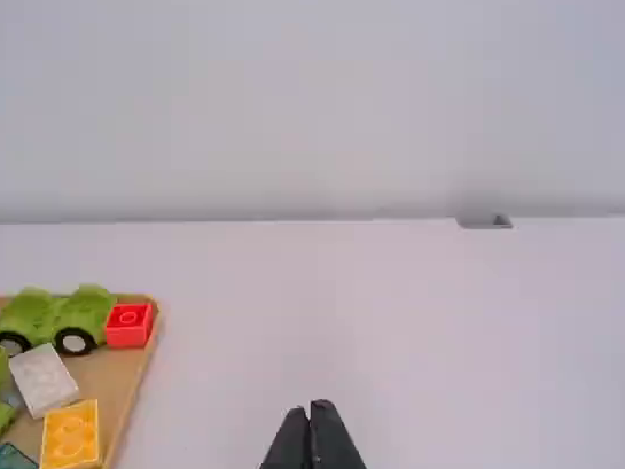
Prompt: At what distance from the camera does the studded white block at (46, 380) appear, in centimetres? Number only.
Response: 32.3

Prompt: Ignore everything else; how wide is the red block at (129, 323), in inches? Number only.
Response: 1.4

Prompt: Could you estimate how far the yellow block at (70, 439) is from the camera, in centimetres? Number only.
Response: 27.1

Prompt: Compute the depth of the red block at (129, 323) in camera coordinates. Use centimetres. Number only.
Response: 36.4

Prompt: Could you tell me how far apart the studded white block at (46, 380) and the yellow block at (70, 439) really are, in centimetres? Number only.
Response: 7.2

